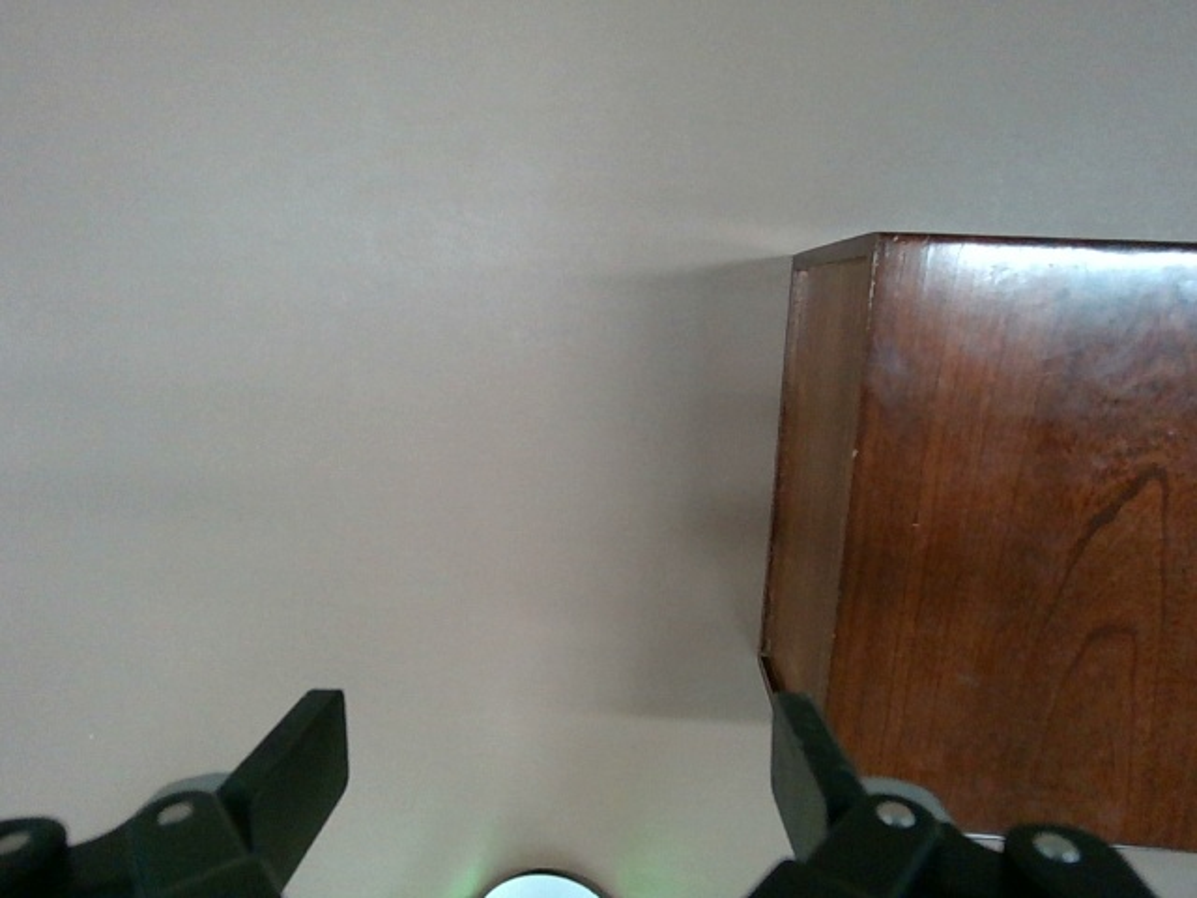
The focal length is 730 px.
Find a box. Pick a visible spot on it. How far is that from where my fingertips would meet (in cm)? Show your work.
Where the fingertips would meet: at (558, 731), depth: about 16.4 cm
Box: at (1010, 562), depth: about 39.4 cm
Forward = object depth - fingertip depth = 39.4 - 16.4 = 23.0 cm
Right of the fingertips: about 23.3 cm
Down from the fingertips: about -0.5 cm
Total distance = sqrt(forward^2 + right^2 + down^2) = sqrt(23.0^2 + 23.3^2 + (-0.5)^2) = 32.7 cm
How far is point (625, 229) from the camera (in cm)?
57.2
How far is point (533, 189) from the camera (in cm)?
56.9
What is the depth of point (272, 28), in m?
0.555
